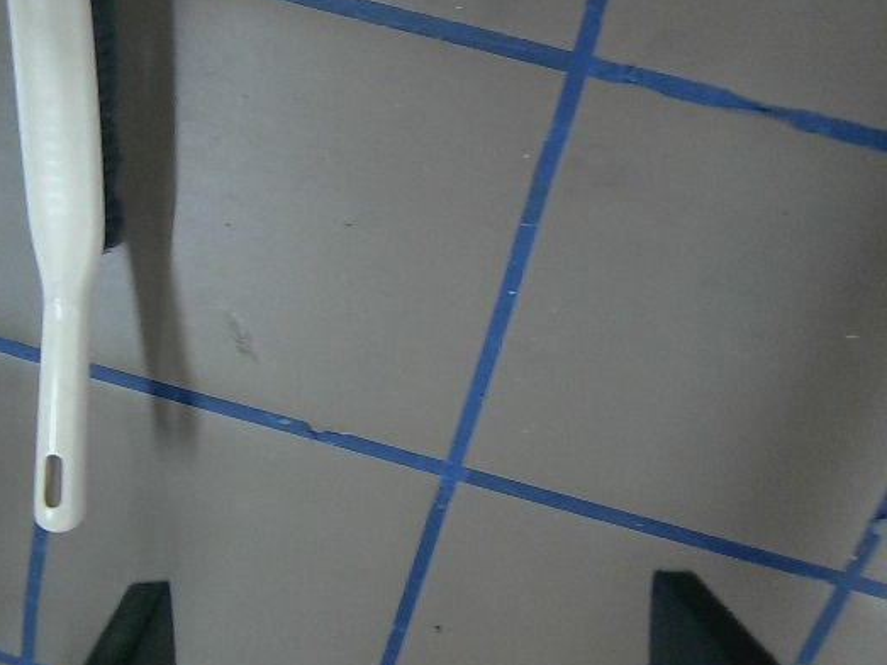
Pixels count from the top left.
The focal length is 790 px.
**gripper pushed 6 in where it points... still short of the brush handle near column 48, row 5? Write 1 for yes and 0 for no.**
1

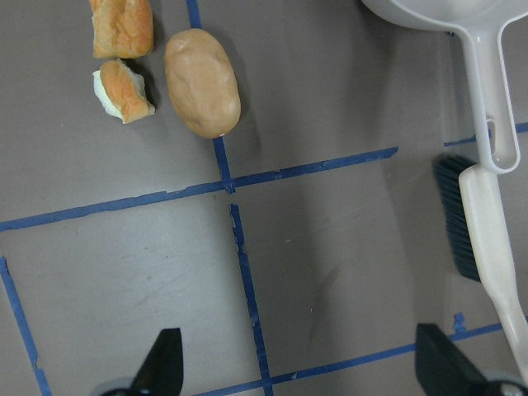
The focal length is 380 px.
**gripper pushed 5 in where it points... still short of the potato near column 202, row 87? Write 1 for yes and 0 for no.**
1

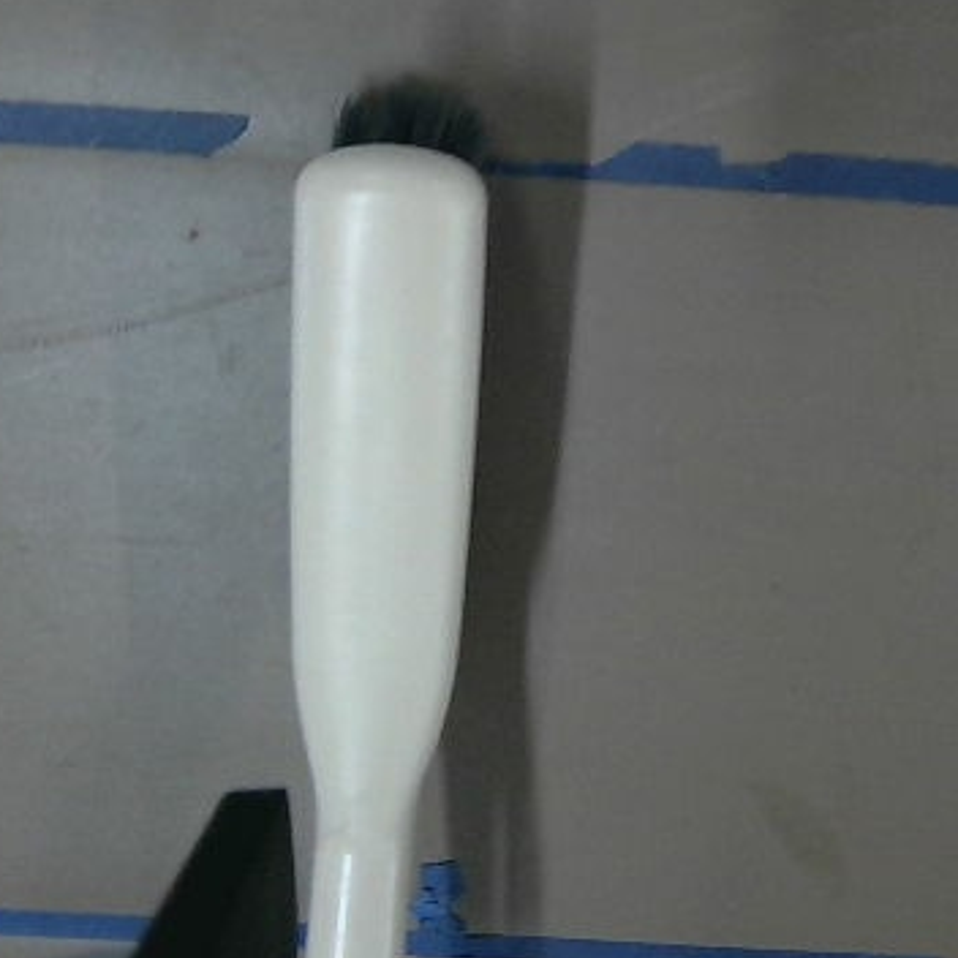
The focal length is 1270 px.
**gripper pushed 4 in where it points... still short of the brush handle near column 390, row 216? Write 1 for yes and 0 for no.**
1

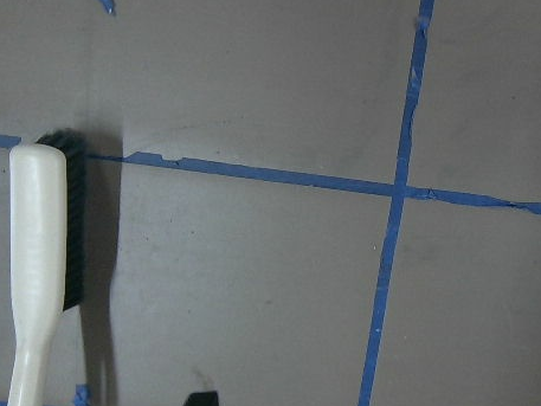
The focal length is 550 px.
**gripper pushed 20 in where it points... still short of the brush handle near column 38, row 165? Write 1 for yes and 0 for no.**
0

